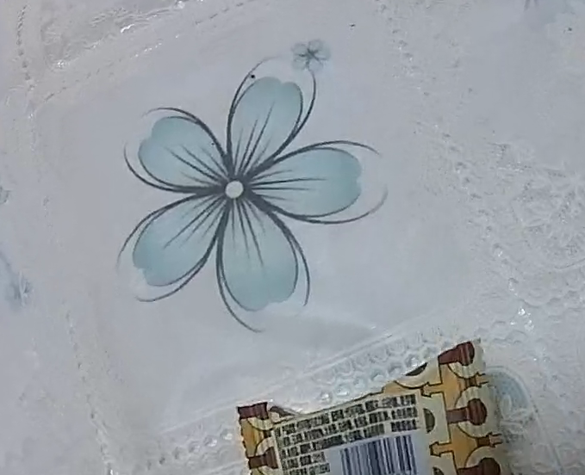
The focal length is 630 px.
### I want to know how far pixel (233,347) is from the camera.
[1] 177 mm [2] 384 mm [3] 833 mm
[1] 177 mm

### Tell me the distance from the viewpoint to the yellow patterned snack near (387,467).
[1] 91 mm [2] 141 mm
[2] 141 mm

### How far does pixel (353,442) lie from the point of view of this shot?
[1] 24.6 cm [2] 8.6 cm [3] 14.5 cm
[3] 14.5 cm

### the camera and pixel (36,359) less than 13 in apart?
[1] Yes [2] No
[1] Yes

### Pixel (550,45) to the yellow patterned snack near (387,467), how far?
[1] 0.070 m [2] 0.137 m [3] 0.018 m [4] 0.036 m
[2] 0.137 m

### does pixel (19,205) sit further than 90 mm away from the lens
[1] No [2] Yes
[2] Yes

